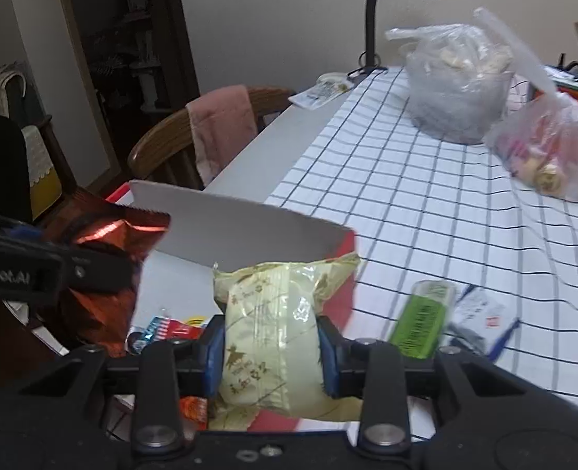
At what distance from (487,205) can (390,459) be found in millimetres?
519

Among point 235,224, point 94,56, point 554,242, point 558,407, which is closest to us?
point 558,407

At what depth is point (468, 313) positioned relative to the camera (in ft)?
1.140

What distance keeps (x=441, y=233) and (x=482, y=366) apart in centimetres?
41.0

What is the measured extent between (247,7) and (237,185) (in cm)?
71.3

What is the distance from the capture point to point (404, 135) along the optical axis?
2.174 feet

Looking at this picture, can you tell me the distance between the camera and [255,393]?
0.376 feet

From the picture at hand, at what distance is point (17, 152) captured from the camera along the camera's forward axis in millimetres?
1359

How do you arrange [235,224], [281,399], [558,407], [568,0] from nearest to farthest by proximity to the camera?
[558,407]
[281,399]
[235,224]
[568,0]

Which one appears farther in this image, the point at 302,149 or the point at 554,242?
the point at 302,149

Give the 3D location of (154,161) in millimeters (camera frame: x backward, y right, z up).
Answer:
(-738, -269, 147)

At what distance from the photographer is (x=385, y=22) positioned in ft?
2.895

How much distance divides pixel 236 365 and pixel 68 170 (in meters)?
1.935

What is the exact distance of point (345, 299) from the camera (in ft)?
1.152

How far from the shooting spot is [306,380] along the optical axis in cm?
11.4

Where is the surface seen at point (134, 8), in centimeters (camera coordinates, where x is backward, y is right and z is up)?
(-260.1, -125.0, 185.6)

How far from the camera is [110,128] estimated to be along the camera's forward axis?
2755 millimetres

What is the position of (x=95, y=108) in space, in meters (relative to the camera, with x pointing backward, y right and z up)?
(-1.888, -1.075, 0.705)

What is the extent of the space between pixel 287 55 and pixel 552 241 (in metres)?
0.890

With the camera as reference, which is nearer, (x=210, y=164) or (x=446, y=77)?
(x=446, y=77)

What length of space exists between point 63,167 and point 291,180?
1.566 m

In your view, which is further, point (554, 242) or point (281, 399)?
point (554, 242)

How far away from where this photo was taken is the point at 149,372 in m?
0.076
